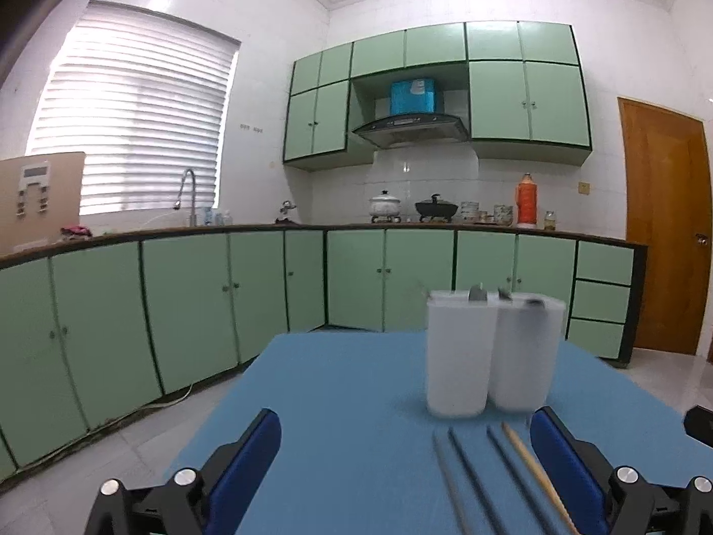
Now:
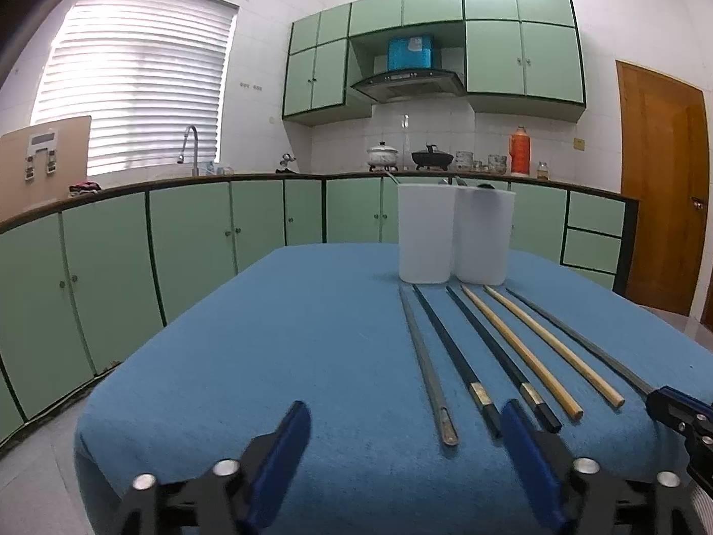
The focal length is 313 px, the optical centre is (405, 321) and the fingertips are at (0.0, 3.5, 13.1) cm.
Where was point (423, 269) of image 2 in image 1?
[457, 401]
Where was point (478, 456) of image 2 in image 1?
out of view
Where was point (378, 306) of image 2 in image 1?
[409, 466]
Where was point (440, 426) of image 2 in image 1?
out of view
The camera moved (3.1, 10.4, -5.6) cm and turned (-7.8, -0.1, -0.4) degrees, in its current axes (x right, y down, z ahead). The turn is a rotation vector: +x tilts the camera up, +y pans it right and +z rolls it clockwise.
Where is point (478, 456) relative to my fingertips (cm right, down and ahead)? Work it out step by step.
Match in image 1: out of view, so can't triangulate
Estimated depth ≈ 13.3 cm
Right of the camera ≈ 3.4 cm
Down from the camera ≈ 6.3 cm
From the fingertips = (right, down, depth) - fingertips = (3.4, 6.3, 13.3) - (0.0, 3.5, 13.1) = (3.4, 2.8, 0.2) cm
Would closing now pinch that exact spot? no
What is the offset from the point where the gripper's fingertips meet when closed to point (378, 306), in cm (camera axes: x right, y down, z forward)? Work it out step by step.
Match in image 1: (409, 466)
Lens distortion: too large to triangulate
Estimated depth ≈ 30.3 cm
Right of the camera = (x - centre x) · depth / focal length = (378 - 405) · 30.3 / 313 = -2.6 cm
Down from the camera = (y - centre y) · depth / focal length = (306 - 321) · 30.3 / 313 = -1.5 cm
From the fingertips = (right, down, depth) - fingertips = (-2.6, -1.5, 30.3) - (0.0, 3.5, 13.1) = (-2.6, -5.0, 17.2) cm
Would closing now pinch that exact spot? no
